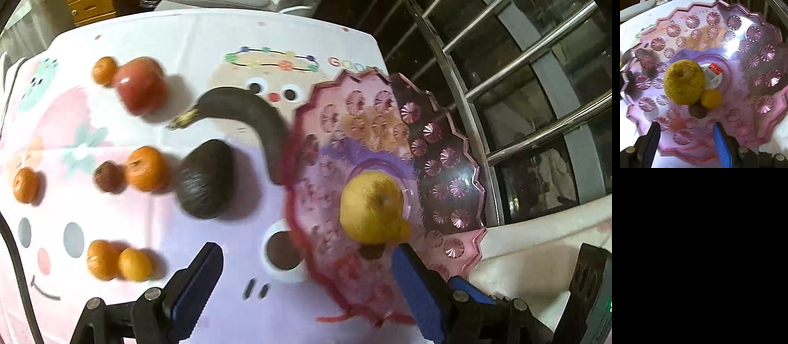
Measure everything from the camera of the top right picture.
From the image, the width of the small orange citrus at pixel (x=711, y=99) is estimated at 3.5 cm.
The distance between the lens and the yellow-green round fruit at pixel (x=684, y=81) is 18.8 cm.
